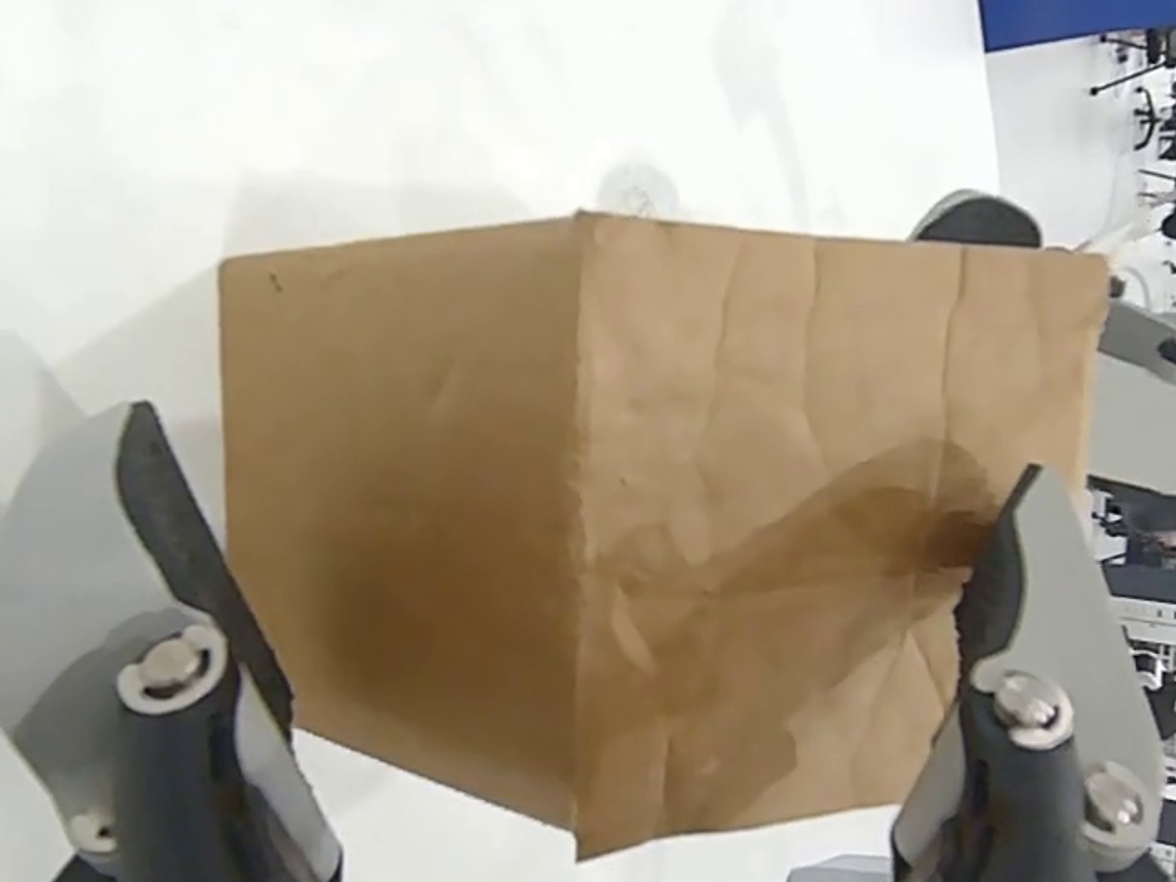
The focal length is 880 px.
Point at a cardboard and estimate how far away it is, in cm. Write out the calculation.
Location: (610, 526)
Endpoints: (619, 847), (669, 222)
Size in pixels = √((669 − 619)² + (847 − 222)²) = 627 px
True size ≈ 7.7 cm
Depth = focal length × true size ÷ size in pixels = 880 × 7.7 ÷ 627 = 10.8 cm
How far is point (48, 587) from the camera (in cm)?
8.1
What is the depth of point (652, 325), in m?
0.10
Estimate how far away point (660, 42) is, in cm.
25.4
